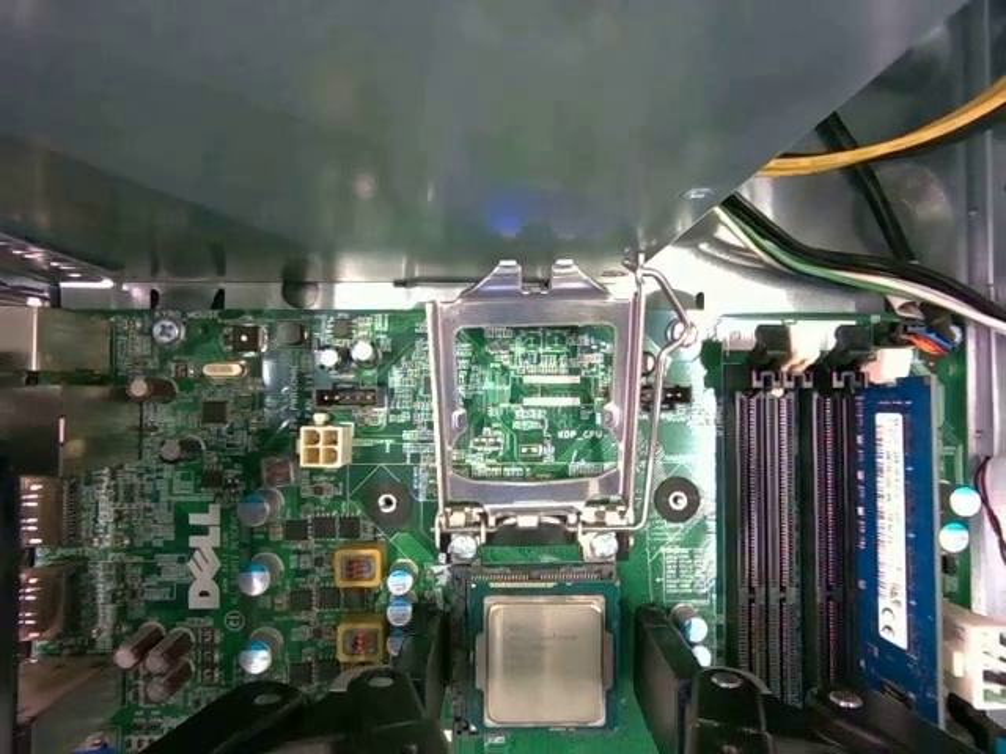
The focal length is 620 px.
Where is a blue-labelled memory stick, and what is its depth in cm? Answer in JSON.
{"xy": [896, 519], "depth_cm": 14.2}
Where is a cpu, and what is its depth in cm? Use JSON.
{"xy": [543, 660], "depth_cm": 15.2}
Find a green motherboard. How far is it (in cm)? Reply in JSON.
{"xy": [220, 472], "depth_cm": 15.7}
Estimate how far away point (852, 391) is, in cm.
15.4
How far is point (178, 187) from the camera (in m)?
0.093
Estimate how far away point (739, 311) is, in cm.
17.2
